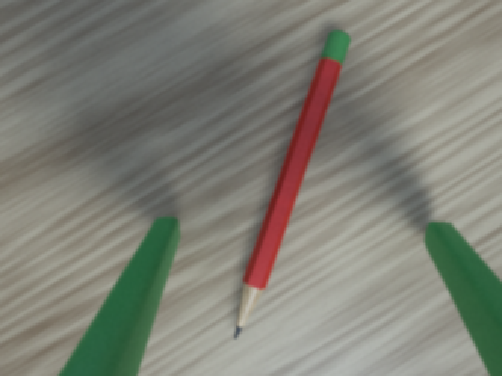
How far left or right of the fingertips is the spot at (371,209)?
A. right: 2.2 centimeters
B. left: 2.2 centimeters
A.
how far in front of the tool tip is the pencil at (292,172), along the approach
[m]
0.007 meters
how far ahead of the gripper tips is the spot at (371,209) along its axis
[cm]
0.8 centimeters
